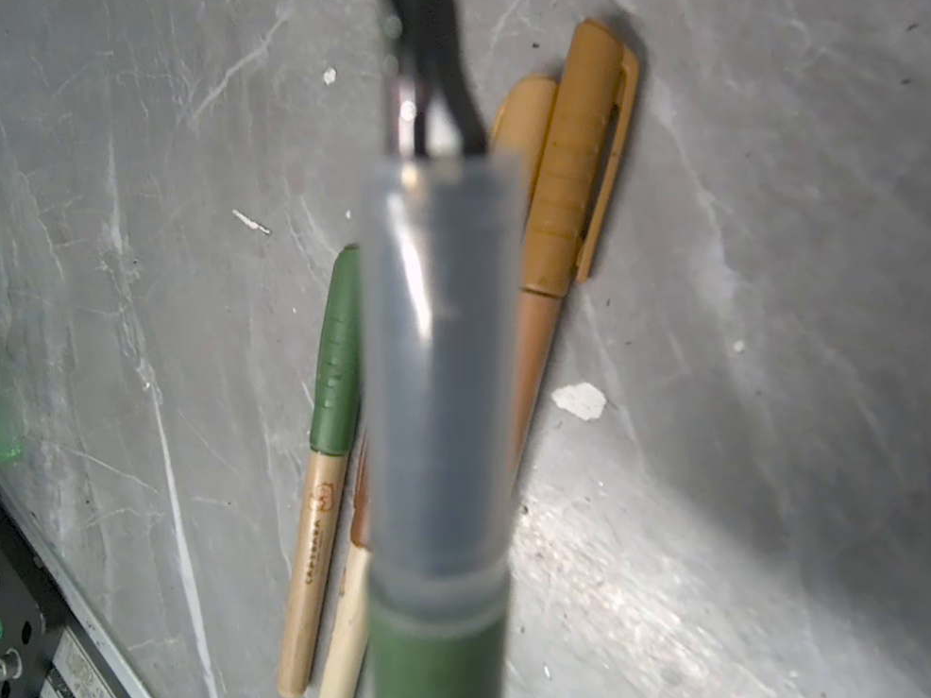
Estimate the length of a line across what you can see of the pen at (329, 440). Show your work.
Real span: about 13.4 cm
Endpoints: (298, 695), (354, 247)
Span in the image = sqrt((354 - 298)^2 + (695 - 247)^2) = 451 px
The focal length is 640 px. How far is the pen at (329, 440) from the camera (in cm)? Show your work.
Distance from the camera = focal length * real span / span in the image = 640 * 13.4 / 451 = 19.0 cm
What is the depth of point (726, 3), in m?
0.139
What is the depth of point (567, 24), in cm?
15.7
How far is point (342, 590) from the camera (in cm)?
18.7
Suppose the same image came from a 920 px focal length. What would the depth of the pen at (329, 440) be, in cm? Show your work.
Distance from the camera = focal length * real span / span in the image = 920 * 13.4 / 451 = 27.3 cm
